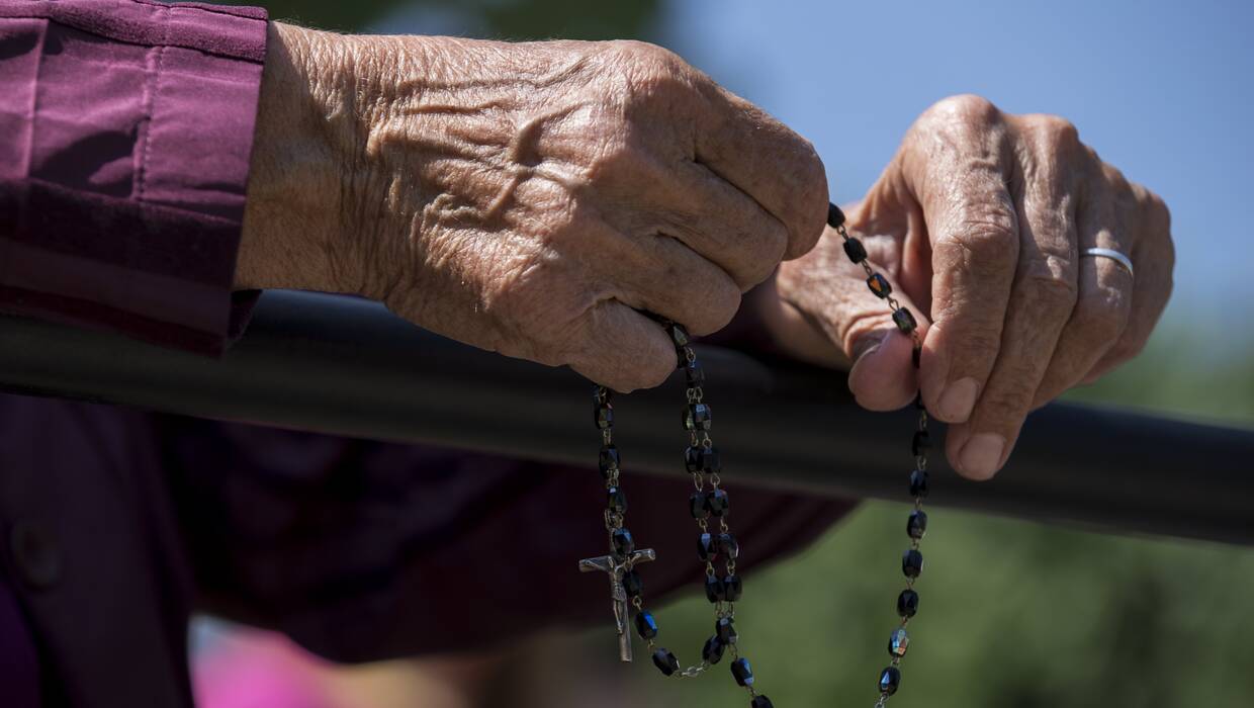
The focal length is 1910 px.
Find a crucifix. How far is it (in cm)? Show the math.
Position in the image: (618, 589)
Opposite edges: (616, 555), (623, 660)
Size in the image = sqrt((623 - 616)**2 + (660 - 555)**2) = 105 px
Real size ~ 2.6 cm
Depth = focal length * real size / size in the image = 1910 * 2.6 / 105 = 47.3 cm
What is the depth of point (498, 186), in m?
0.440
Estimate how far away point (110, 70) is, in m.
0.421
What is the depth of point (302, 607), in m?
0.696
